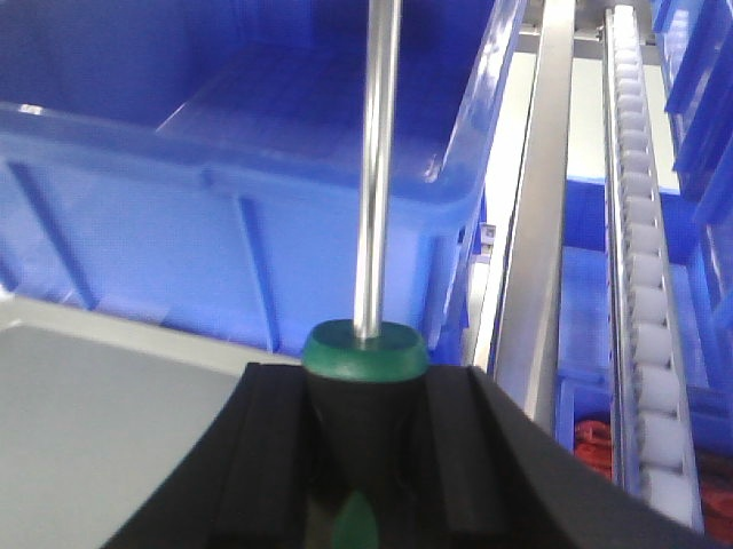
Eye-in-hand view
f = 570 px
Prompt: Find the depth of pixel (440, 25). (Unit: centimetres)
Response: Approximately 65 cm

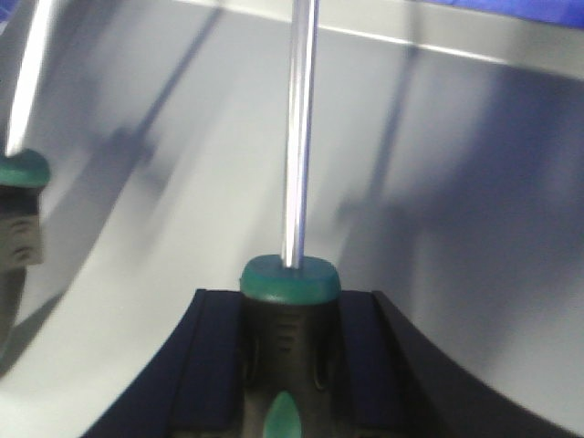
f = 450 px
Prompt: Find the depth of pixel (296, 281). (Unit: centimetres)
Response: Approximately 10 cm

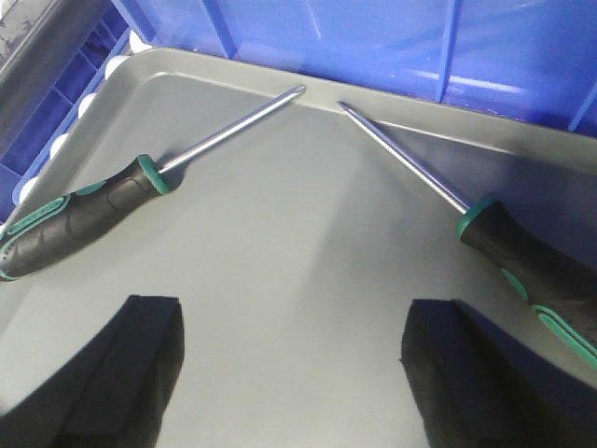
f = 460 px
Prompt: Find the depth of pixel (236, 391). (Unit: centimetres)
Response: Approximately 23 cm

